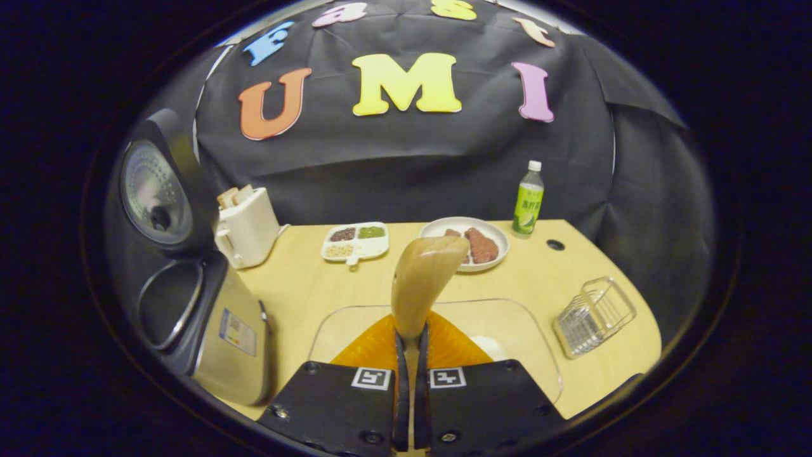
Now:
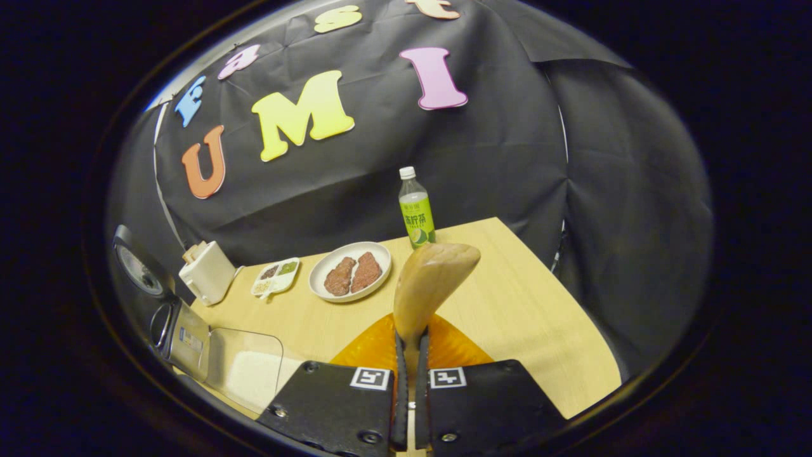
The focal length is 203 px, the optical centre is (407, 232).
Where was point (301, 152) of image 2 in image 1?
[399, 118]
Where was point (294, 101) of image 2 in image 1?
[405, 69]
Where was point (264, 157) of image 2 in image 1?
[356, 111]
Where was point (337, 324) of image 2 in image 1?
[468, 293]
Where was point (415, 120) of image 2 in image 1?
[512, 122]
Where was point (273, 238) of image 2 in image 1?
[336, 199]
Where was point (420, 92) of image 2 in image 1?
[522, 101]
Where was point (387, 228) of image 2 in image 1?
[465, 211]
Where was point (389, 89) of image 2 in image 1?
[496, 89]
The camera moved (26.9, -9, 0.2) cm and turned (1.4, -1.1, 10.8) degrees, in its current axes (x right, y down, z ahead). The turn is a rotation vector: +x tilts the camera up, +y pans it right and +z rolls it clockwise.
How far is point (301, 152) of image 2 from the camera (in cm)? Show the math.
Same point in image 1: (399, 118)
Lens distortion: too large to triangulate
Depth: about 55.7 cm
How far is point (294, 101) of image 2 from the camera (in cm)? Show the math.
Same point in image 1: (405, 69)
Lens distortion: too large to triangulate
Depth: about 47.0 cm
